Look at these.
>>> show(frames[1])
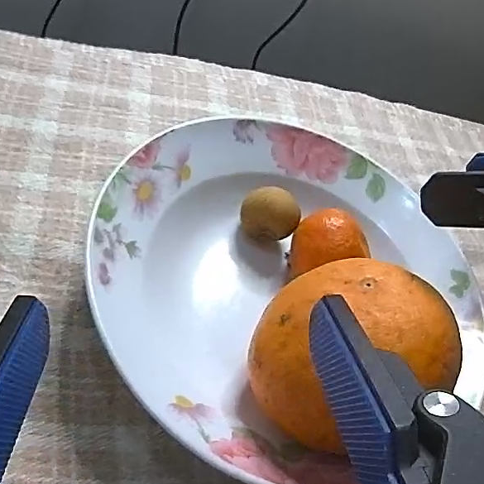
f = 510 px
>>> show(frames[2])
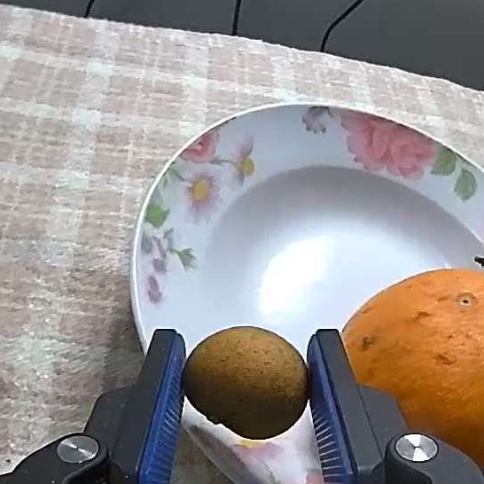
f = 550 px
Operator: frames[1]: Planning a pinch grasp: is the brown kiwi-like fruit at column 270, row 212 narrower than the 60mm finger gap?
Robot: yes
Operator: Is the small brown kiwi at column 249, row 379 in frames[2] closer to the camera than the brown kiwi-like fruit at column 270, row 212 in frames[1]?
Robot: yes
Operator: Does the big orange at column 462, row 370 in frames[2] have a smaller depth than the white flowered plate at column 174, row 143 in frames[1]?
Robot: yes
